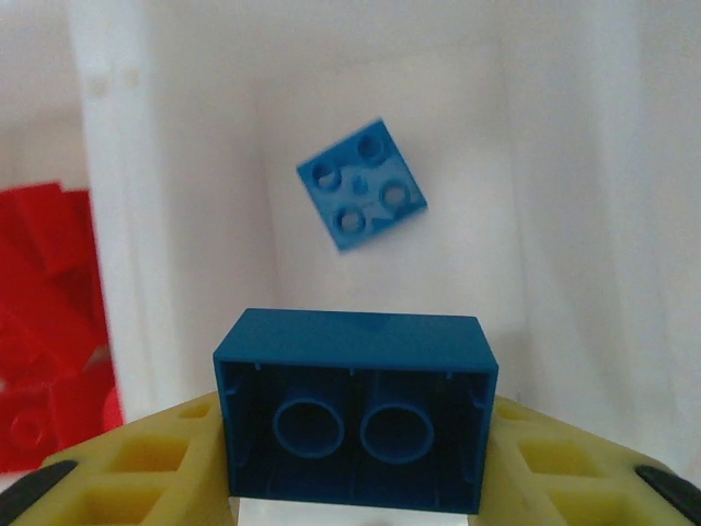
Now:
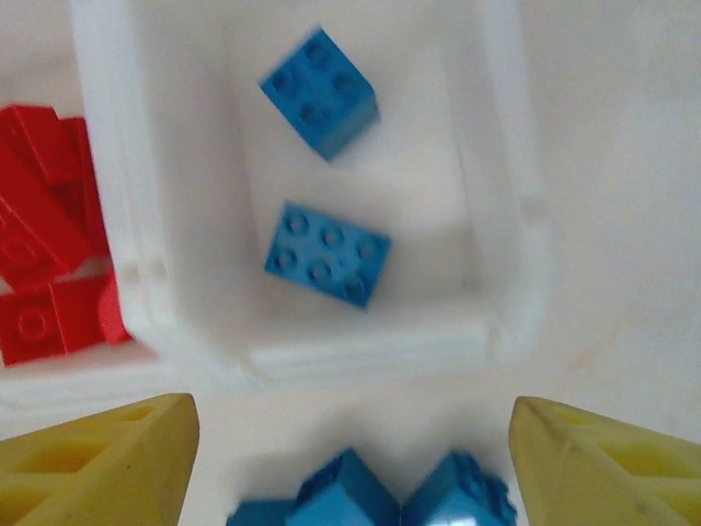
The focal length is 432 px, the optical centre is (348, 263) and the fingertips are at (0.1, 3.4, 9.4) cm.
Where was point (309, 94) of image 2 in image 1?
[355, 193]
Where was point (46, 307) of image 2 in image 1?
[44, 411]
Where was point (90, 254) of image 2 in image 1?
[97, 346]
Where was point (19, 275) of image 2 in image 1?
[15, 376]
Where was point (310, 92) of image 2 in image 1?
[356, 191]
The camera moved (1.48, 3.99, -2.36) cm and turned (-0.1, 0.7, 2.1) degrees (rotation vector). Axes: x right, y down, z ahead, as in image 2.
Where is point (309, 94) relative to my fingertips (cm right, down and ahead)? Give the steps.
Match in image 1: (355, 193)
Lens distortion: small
Corrected for the turn = (355, 193) rotated by (0.1, -0.7, -2.1) degrees = (347, 192)
Disparity in y = 192 - 94 = 98 px
Pixels from centre = 192 - 263 = -71 px
Depth = (focal length * move down - pixels from centre * move ahead) / disparity = (432 * 3.99 - (-71) * (-2.36)) / 98 = (1723.68 - 167.56) / 98 = 1556.12 / 98 = 15.9 cm
Right of the camera = (x - centre x) * depth / focal length = (309 - 348) * 15.9 / 432 = -1.4 cm
Down from the camera = (y - centre y) * depth / focal length = (94 - 263) * 15.9 / 432 = -6.2 cm
From the fingertips = (right, down, depth) - fingertips = (-1.4, -6.2, 15.9) - (0.1, 3.4, 9.4) = (-1.5, -9.6, 6.5) cm
Would closing now pinch that exact spot? no
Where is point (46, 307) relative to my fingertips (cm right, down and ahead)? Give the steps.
Match in image 1: (44, 411)
Lens distortion: small
Corrected for the turn = (44, 411) rotated by (0.1, -0.7, -2.1) degrees = (42, 423)
Disparity in y = 423 - 307 = 116 px
Pixels from centre = 423 - 263 = 160 px
Depth = (focal length * move down - pixels from centre * move ahead) / disparity = (432 * 3.99 - 160 * (-2.36)) / 116 = (1723.68 - (-377.6)) / 116 = 2101.28 / 116 = 18.1 cm
Right of the camera ~ -12.8 cm
Down from the camera ~ 1.9 cm
From the fingertips = (right, down, depth) - fingertips = (-12.8, 1.9, 18.1) - (0.1, 3.4, 9.4) = (-12.9, -1.5, 8.7) cm
Would closing now pinch that exact spot? no
